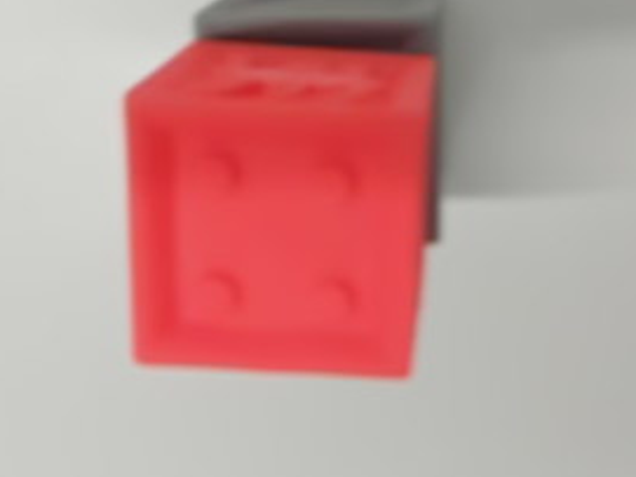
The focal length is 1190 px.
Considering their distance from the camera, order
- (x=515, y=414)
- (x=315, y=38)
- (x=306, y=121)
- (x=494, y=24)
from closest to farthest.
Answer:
(x=306, y=121)
(x=315, y=38)
(x=494, y=24)
(x=515, y=414)

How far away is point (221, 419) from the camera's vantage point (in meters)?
0.356

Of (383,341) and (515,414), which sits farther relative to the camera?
(515,414)

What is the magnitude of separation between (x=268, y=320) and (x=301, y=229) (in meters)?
0.020

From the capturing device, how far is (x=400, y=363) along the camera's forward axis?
230 mm

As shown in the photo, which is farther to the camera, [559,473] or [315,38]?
[559,473]

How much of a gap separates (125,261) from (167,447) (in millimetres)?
58

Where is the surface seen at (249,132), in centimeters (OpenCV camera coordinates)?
(-1.2, -1.9, 22.1)

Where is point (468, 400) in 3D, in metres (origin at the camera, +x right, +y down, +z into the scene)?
(0.044, 0.047, 0.345)

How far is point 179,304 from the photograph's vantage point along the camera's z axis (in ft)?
0.766

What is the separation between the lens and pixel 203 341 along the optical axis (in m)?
0.235

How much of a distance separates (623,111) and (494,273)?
0.058 meters

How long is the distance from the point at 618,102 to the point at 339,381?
113 mm

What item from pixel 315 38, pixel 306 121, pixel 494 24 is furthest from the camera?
pixel 494 24

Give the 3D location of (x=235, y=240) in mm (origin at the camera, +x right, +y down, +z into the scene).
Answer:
(-15, 0, 228)

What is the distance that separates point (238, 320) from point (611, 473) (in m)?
0.161

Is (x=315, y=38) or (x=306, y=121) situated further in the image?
(x=315, y=38)

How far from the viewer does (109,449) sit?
363 mm

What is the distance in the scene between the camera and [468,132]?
0.320 m

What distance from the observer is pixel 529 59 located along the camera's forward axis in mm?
312

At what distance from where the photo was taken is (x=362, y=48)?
0.869ft

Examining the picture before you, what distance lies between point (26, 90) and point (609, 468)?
19.6cm

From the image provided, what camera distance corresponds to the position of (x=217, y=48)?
26.2 cm
